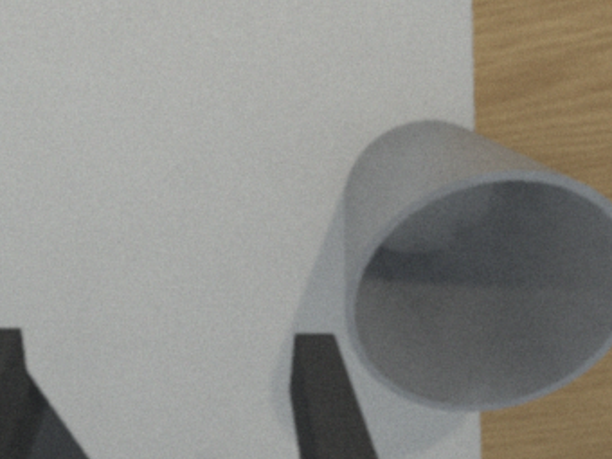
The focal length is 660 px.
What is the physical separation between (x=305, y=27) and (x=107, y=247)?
127 millimetres

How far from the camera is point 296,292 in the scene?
307 mm

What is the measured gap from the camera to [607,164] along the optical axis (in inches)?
11.50

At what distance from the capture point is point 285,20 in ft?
0.81

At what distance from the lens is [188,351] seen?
317 mm

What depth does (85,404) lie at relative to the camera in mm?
327

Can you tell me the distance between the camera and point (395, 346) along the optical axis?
0.24 m

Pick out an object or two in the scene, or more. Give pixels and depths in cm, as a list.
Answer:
- cup (479, 270): 28.1 cm

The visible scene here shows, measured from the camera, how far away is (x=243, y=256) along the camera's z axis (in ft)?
0.97

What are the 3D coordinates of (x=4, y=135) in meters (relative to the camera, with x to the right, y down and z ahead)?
(-0.124, -0.038, 0.255)

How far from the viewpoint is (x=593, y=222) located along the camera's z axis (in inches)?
8.79

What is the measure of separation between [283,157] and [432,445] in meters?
0.18

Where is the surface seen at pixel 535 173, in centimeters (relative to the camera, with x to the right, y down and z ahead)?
(6.3, -1.6, 19.6)
